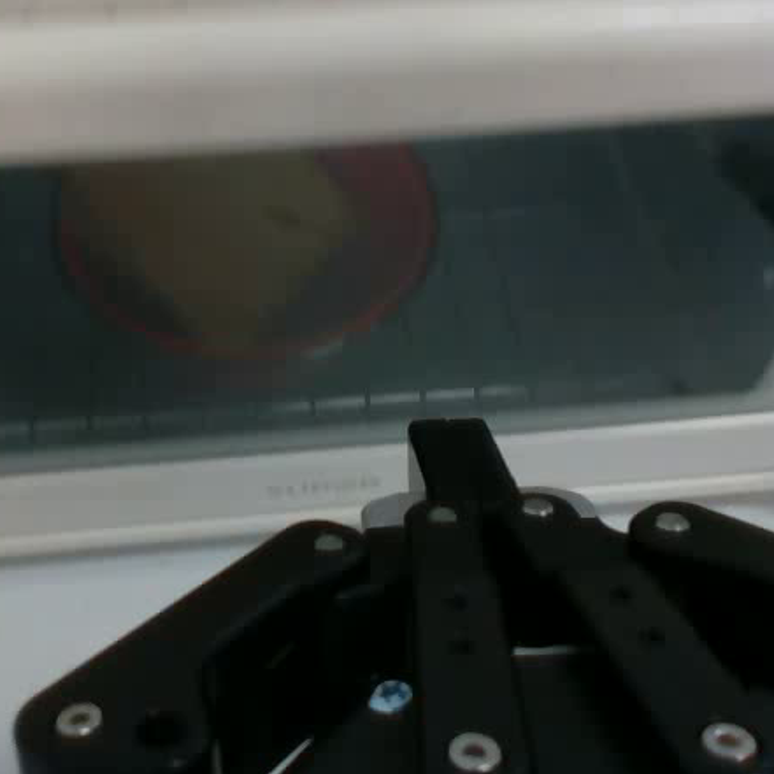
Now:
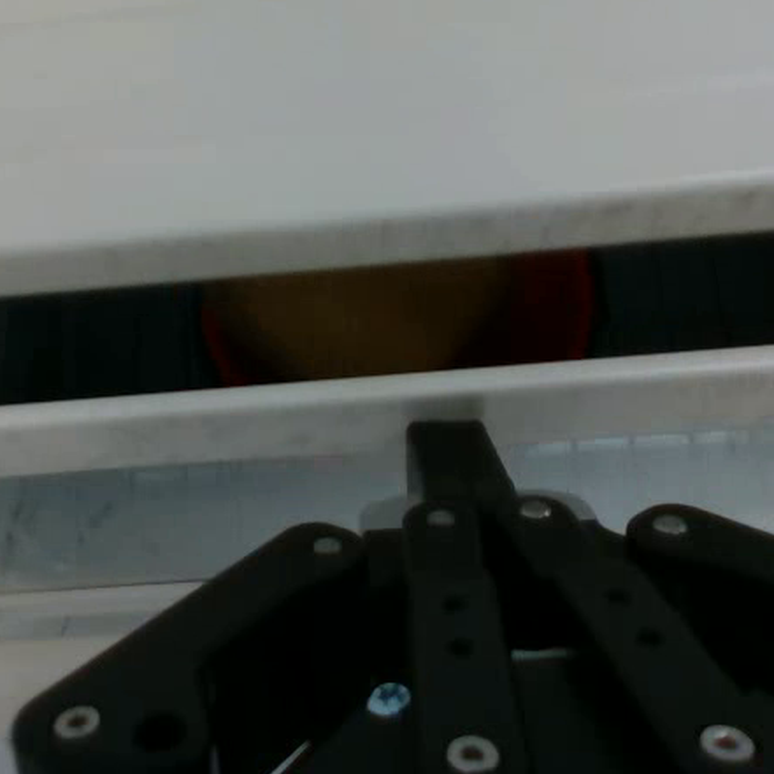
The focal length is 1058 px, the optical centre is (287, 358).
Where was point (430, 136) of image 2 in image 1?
out of view
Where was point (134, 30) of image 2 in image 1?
out of view
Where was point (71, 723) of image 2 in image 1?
on the gripper
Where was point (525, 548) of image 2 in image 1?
on the gripper
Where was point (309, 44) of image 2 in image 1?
out of view
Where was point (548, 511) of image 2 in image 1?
on the gripper
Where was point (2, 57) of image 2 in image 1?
out of view
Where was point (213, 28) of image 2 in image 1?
out of view
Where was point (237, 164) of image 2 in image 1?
out of view
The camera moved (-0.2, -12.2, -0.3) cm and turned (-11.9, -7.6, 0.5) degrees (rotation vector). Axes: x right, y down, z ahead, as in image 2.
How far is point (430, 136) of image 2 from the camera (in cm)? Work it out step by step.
Match in image 1: out of view, so can't triangulate
Depth ≈ 18.9 cm
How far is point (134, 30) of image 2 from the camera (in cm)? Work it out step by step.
Match in image 1: out of view, so can't triangulate
Depth ≈ 20.7 cm
